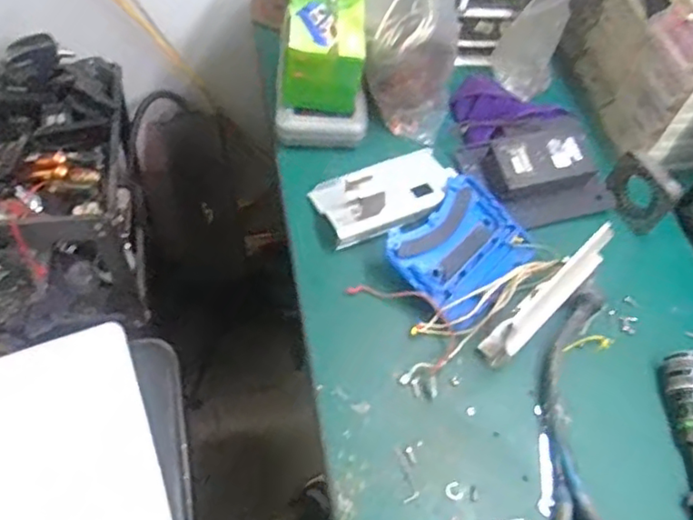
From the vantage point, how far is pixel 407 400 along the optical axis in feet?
2.332

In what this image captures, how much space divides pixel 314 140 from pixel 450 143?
0.201 m

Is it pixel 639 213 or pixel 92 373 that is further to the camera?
pixel 92 373

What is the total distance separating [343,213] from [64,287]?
0.689 meters

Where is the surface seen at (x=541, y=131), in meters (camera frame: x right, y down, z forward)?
(0.271, -0.179, 0.858)

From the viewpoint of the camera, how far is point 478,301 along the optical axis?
74.8 cm

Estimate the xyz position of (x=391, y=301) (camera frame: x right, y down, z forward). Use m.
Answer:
(0.057, 0.051, 0.768)

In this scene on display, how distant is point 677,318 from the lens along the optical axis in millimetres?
797

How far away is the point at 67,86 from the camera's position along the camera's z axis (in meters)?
1.018

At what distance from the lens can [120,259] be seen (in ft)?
4.028

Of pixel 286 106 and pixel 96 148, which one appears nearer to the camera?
pixel 286 106

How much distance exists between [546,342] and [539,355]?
19mm

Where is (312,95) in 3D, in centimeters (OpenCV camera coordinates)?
(-4.6, -22.5, 85.0)

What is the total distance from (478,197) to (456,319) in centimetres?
17.2

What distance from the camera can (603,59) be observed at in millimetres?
925

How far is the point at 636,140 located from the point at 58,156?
85.4 centimetres

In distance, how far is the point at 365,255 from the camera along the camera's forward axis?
2.664 feet

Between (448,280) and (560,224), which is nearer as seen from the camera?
(448,280)

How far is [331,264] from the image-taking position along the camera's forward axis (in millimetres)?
806

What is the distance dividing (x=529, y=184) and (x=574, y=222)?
9.6 cm

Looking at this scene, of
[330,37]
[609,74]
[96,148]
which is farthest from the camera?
[96,148]

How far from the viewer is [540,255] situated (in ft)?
2.653

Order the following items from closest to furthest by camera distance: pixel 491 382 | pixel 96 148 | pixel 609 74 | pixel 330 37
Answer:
pixel 491 382
pixel 330 37
pixel 609 74
pixel 96 148
